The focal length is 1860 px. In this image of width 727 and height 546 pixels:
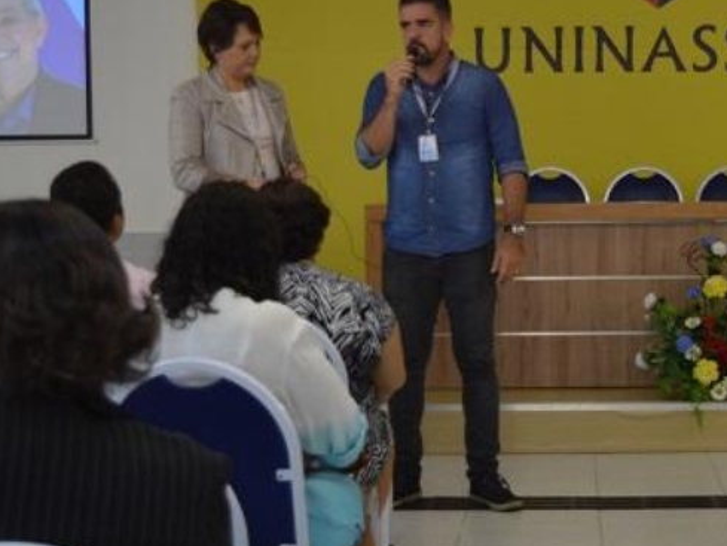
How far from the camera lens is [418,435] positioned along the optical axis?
20.6 ft

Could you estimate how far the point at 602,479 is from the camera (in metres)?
6.56

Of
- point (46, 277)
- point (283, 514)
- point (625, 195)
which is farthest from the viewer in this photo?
point (625, 195)

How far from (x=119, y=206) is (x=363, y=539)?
1126 millimetres

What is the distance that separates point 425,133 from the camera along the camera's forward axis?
6272 mm

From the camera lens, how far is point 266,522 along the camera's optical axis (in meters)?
3.34

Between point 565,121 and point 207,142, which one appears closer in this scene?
point 207,142

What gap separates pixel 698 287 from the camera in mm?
7300

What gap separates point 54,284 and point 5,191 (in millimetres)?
8350

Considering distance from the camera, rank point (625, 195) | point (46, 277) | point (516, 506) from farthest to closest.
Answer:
point (625, 195) > point (516, 506) > point (46, 277)

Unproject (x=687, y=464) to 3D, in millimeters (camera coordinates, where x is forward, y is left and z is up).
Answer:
(6787, -1195, -709)

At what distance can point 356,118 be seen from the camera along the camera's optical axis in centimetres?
958

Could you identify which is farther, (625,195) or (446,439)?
(625,195)

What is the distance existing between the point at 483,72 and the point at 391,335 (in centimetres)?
220

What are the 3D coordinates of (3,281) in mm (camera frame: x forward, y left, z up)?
(1971, 372, -10)

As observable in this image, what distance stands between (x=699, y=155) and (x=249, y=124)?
12.3 ft

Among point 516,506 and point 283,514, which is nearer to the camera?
point 283,514

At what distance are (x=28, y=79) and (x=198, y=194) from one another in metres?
6.55

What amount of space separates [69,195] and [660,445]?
10.5 feet

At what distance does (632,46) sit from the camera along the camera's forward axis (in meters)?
9.56

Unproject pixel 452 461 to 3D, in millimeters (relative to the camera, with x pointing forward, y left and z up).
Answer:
(6951, -334, -707)

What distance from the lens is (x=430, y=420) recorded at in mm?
7081

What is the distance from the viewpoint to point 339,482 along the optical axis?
359 cm
